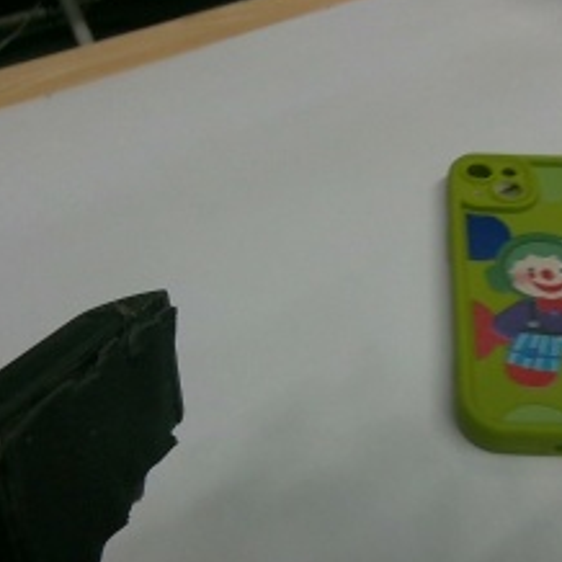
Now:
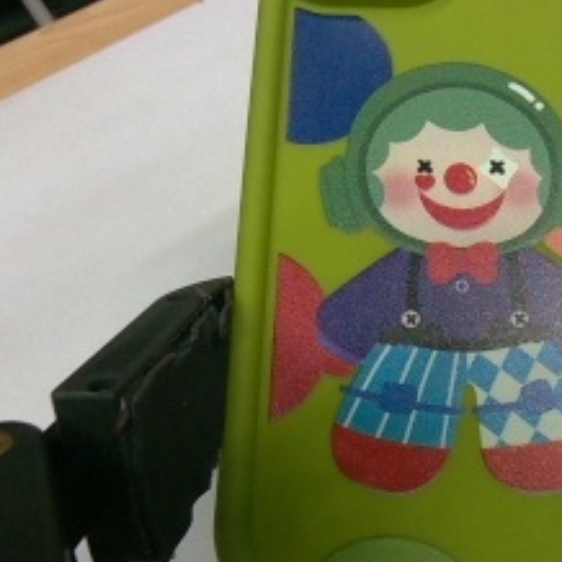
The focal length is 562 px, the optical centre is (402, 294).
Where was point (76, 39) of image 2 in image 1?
[213, 28]
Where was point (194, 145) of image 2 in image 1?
[338, 98]
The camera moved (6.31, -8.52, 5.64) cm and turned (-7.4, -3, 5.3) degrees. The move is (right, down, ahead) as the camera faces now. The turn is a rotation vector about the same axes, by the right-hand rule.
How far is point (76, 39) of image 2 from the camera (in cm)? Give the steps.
In image 1: (213, 28)
Lens distortion: small
With the camera's turn undone = (213, 28) rotated by (7.4, 3, -5.3) degrees = (205, -42)
Parallax in x = 205 - 76 = 129 px
Pixels from centre = 205 - 402 = -197 px
Depth = (focal length * move right - pixels from centre * move ahead) / parallax = (562 * 6.31 - (-197) * 5.64) / 129 = (3546.22 - (-1111.08)) / 129 = 4657.3 / 129 = 36.1 cm
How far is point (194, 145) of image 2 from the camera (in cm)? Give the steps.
In image 1: (338, 98)
Lens distortion: small
With the camera's turn undone = (338, 98) rotated by (7.4, 3, -5.3) degrees = (343, 20)
Parallax in x = 343 - 194 = 149 px
Pixels from centre = 343 - 402 = -59 px
Depth = (focal length * move right - pixels from centre * move ahead) / parallax = (562 * 6.31 - (-59) * 5.64) / 149 = (3546.22 - (-332.76)) / 149 = 3878.98 / 149 = 26.0 cm
